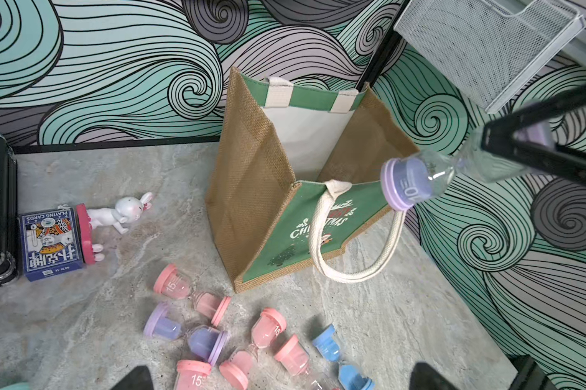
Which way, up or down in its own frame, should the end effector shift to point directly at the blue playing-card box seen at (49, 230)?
Shift down.
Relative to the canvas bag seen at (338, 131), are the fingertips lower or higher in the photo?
The fingertips are lower in the photo.
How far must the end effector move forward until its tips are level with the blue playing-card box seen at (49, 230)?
Estimated 25.4 cm.
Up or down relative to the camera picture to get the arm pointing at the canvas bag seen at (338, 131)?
Direction: up.
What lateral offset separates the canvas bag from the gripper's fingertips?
Roughly 10.3 cm right.
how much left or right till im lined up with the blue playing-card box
About 31.9 cm left, I think.
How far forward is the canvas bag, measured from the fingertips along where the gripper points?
The canvas bag is 41.6 cm ahead.
